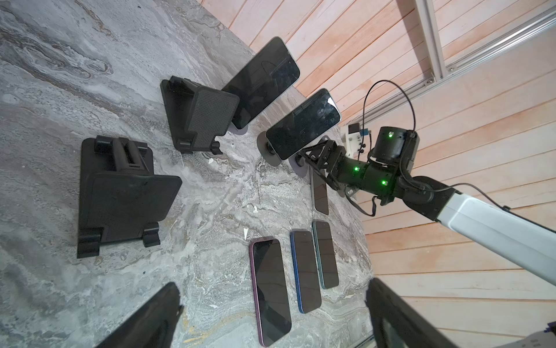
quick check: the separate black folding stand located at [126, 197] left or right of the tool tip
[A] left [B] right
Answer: A
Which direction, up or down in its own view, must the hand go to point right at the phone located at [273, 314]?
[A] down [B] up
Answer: A
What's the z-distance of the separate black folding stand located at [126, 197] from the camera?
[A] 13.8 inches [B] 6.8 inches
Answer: B
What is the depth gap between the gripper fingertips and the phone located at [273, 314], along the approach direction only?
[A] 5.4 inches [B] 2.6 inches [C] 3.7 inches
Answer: A
